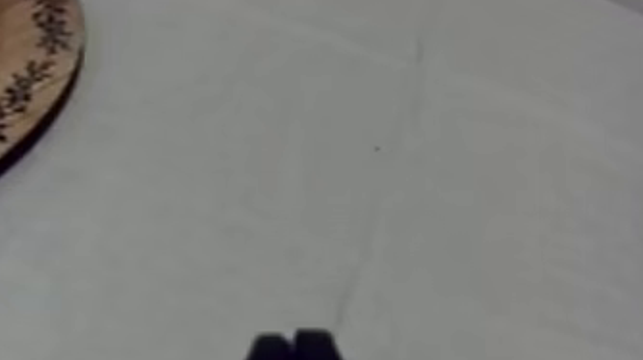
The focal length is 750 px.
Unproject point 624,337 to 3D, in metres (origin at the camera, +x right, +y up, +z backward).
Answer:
(0.152, -0.079, -0.347)

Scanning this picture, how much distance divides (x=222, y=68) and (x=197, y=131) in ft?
0.187

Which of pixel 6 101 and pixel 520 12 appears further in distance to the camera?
pixel 520 12

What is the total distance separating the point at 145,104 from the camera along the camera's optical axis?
1.272ft

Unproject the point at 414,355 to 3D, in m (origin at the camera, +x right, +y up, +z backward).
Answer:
(0.040, -0.076, -0.316)

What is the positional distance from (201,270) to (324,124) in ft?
0.406

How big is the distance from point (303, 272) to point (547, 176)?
6.68 inches

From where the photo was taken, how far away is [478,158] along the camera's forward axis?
416 mm

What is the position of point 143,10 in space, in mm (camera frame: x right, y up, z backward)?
(-110, 105, -447)

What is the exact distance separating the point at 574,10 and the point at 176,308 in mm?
422

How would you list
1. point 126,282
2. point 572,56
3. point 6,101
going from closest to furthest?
point 126,282
point 6,101
point 572,56

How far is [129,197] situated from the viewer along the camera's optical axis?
0.342 meters

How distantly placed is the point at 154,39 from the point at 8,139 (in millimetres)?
125

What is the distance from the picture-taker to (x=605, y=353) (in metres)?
0.338

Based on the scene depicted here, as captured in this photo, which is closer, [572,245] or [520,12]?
[572,245]

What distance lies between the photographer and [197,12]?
45.6cm

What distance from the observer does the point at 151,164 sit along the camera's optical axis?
35.9cm

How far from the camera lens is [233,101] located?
405mm

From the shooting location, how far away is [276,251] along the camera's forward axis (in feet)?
1.111

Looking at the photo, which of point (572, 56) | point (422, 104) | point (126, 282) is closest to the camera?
point (126, 282)

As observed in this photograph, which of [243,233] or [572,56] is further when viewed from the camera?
[572,56]

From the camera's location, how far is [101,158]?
355mm

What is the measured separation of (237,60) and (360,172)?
0.342ft
